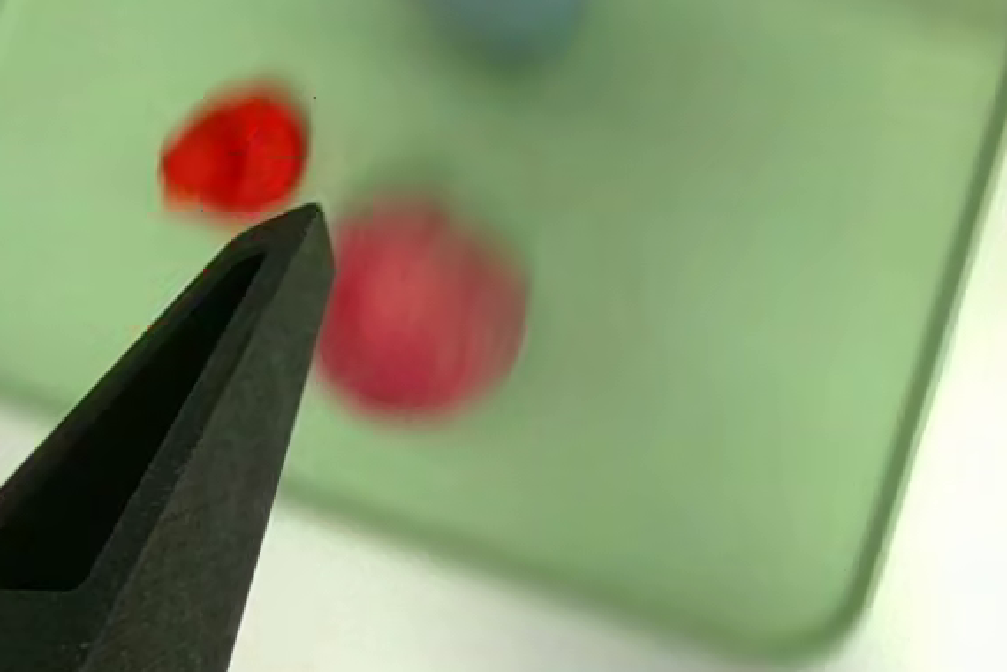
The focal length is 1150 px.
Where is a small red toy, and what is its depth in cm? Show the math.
Location: (235, 161)
Edges: (163, 153), (306, 153)
Size in pixels = 306 − 163 = 143 px
True size ≈ 4.7 cm
Distance from the camera = focal length × true size ÷ size in pixels = 1150 × 4.7 ÷ 143 = 37.8 cm
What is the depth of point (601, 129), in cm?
41.1
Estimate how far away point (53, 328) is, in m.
0.42
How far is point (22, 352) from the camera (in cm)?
42.5
